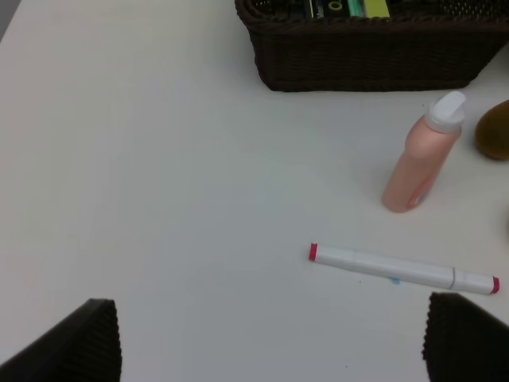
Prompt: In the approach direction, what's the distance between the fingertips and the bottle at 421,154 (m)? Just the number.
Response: 0.266

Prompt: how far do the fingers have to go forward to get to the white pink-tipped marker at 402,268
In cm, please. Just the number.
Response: 25.4

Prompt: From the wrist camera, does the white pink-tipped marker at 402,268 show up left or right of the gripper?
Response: right

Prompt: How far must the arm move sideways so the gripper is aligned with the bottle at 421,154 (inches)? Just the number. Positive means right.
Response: 5.0

